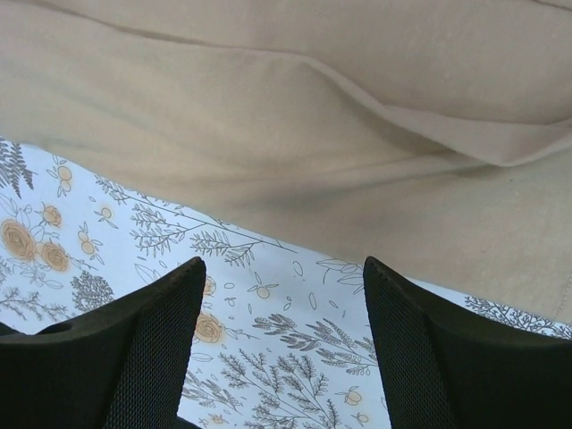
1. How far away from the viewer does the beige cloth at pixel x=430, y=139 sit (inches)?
6.9 in
